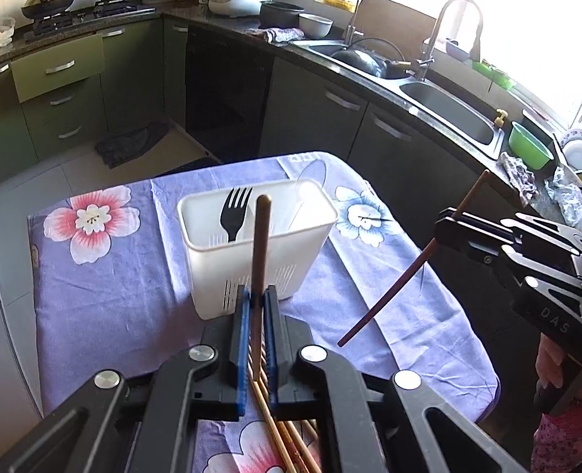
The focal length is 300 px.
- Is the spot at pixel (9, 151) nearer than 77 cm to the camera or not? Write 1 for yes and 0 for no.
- 0
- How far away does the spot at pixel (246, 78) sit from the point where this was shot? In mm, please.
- 1084 mm
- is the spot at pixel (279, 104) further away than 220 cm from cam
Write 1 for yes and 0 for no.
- 0
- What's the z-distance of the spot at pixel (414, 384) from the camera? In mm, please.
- 71 mm
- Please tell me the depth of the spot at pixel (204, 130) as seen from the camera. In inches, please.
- 59.0 in
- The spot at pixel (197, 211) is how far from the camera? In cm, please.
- 27.4 cm
